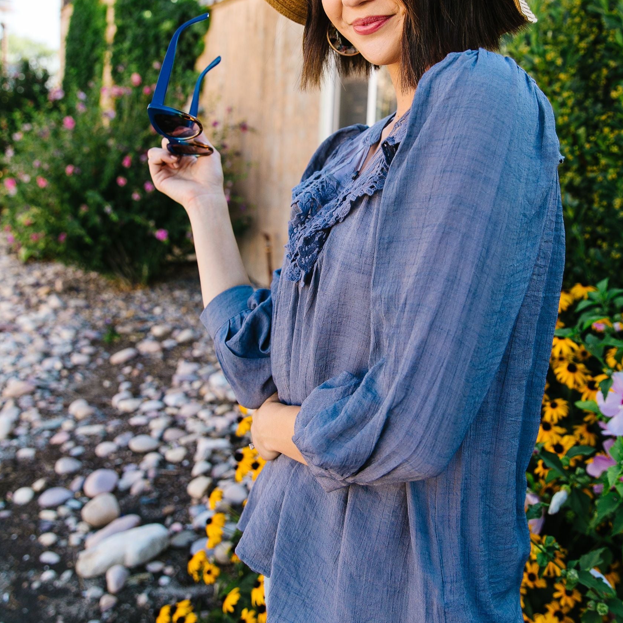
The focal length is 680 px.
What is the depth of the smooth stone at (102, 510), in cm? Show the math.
Endpoints: (83, 520), (116, 499)
Real span ~ 17.1 cm
Apparent span = sqrt((116 - 83)**2 + (520 - 499)**2) = 39 px
Distance from the camera = focal length * real span / apparent span = 680 * 17.1 / 39 = 298.2 cm
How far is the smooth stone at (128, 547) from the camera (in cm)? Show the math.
Endpoints: (75, 567), (169, 536)
Real span ~ 39.4 cm
Apparent span = sqrt((169 - 75)**2 + (567 - 536)**2) = 99 px
Distance from the camera = focal length * real span / apparent span = 680 * 39.4 / 99 = 270.6 cm
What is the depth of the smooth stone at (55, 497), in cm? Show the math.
Endpoints: (38, 502), (72, 491)
Real span ~ 16.3 cm
Apparent span = sqrt((72 - 38)**2 + (502 - 491)**2) = 36 px
Distance from the camera = focal length * real span / apparent span = 680 * 16.3 / 36 = 307.9 cm
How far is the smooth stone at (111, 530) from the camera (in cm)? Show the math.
Endpoints: (84, 544), (141, 518)
Real span ~ 26.6 cm
Apparent span = sqrt((141 - 84)**2 + (544 - 518)**2) = 63 px
Distance from the camera = focal length * real span / apparent span = 680 * 26.6 / 63 = 287.1 cm
